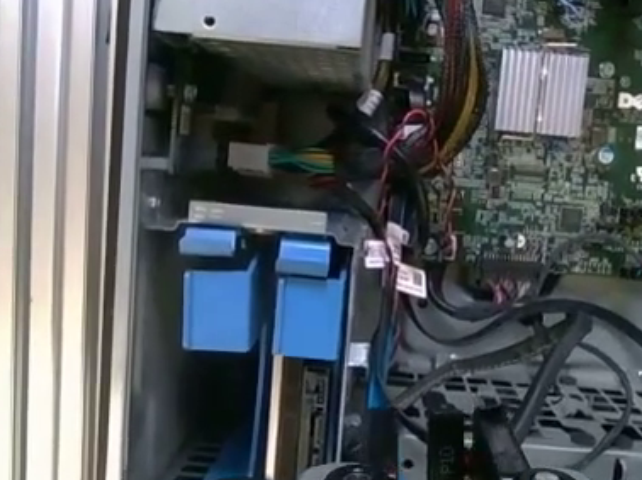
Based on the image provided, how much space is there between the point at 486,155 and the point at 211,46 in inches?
6.80

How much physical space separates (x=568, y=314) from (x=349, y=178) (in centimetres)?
15.3

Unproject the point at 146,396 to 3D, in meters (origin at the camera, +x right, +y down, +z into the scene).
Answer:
(-0.062, 0.056, 0.246)

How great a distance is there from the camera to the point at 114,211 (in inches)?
8.25

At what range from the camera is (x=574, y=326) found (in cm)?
35.1

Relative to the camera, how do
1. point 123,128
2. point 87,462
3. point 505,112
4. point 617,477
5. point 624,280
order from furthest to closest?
point 87,462 > point 624,280 > point 505,112 > point 617,477 > point 123,128

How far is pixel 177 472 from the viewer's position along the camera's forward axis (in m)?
0.28

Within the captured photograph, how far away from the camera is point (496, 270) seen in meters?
0.34

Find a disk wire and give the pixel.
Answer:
[447, 465]

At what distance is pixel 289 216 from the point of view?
21.5 centimetres

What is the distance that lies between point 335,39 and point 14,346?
0.915 feet

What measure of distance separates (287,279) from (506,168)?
17.0 cm

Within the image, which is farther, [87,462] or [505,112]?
[87,462]

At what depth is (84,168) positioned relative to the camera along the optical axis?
14.69 inches

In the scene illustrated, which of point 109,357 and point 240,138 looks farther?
point 240,138

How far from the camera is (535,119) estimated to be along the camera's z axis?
0.33m

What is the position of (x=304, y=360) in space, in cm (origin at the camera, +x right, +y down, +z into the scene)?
(-0.5, 4.0, 22.6)

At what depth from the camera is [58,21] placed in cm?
36.5
